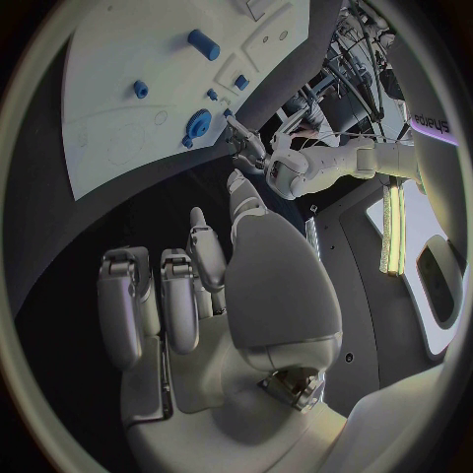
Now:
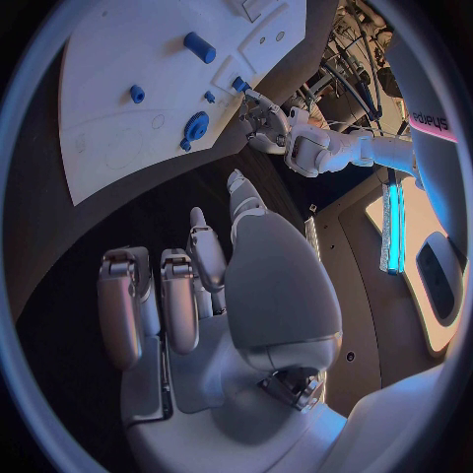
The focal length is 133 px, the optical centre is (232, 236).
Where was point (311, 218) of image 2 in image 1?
[312, 218]
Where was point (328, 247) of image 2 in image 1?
[328, 248]
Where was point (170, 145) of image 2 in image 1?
[172, 142]
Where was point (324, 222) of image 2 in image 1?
[325, 222]
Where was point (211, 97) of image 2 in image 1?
[214, 94]
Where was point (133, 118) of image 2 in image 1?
[136, 113]
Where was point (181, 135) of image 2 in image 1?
[183, 132]
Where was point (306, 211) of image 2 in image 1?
[307, 211]
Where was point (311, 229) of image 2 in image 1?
[312, 229]
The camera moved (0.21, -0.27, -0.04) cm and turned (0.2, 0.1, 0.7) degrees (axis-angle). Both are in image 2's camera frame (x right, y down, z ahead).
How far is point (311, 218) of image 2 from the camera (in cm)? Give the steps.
Same point in image 1: (312, 218)
Lens distortion: too large to triangulate
Estimated depth: about 256.2 cm
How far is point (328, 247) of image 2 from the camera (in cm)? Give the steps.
Same point in image 1: (328, 248)
Lens distortion: too large to triangulate
Estimated depth: about 170.4 cm
